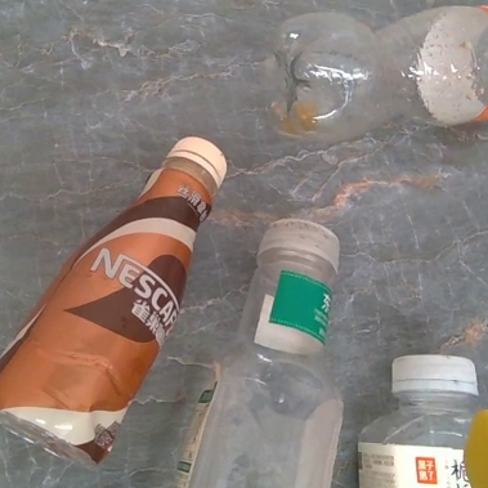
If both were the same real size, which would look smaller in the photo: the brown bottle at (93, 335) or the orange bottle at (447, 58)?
The orange bottle.
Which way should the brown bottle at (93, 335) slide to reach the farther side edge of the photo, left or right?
Right.
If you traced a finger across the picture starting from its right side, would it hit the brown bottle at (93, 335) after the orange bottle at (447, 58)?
Yes.
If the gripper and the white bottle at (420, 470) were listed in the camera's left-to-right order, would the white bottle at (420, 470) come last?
Yes.
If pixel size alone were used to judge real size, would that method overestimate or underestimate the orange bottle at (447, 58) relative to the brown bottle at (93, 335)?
Underestimate.
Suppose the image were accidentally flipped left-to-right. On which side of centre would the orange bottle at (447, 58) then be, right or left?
Left.
